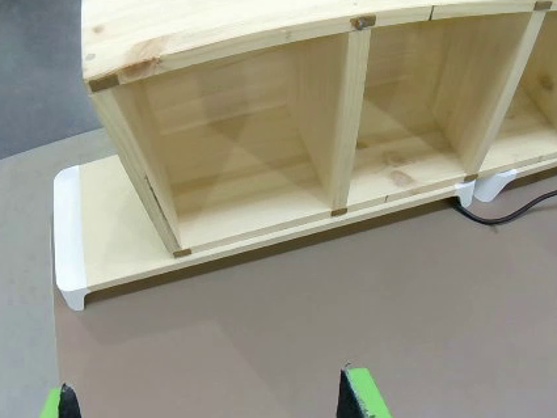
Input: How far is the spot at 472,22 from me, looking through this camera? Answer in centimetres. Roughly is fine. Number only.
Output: 46
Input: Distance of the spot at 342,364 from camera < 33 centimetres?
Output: No
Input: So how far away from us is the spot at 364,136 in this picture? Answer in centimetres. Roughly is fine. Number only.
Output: 61
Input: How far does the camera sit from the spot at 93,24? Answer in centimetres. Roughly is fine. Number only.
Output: 33
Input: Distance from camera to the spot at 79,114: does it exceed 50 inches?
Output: Yes
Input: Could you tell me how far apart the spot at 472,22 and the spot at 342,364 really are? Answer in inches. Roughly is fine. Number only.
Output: 16
